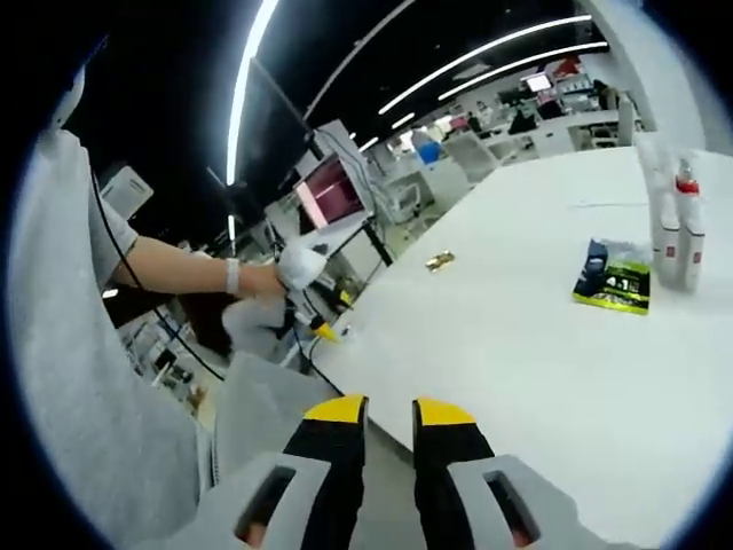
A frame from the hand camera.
distance camera to the gold sachet near (438, 260): 540 mm
distance camera to the surface at (529, 195): 566 mm
distance camera to the lit monitor near (332, 189): 768 mm
distance camera to the surface at (394, 142): 4910 mm
distance camera to the surface at (526, 344): 247 mm
distance camera to the surface at (221, 114): 1724 mm
d(the gold sachet near (438, 260), the surface at (526, 344)): 323 mm
the surface at (507, 134) depth value: 1999 mm
